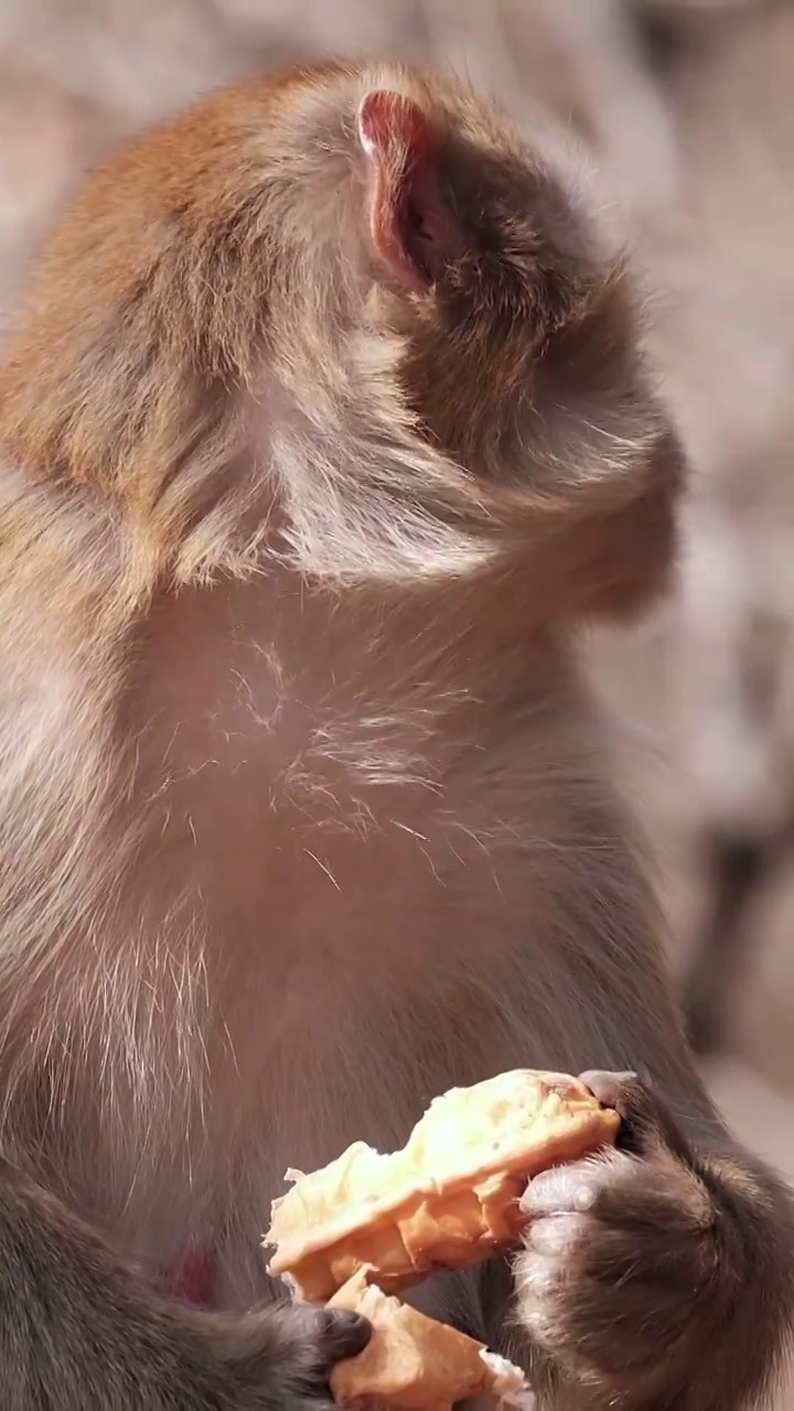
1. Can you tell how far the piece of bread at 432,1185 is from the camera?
Estimated at 0.501 m.
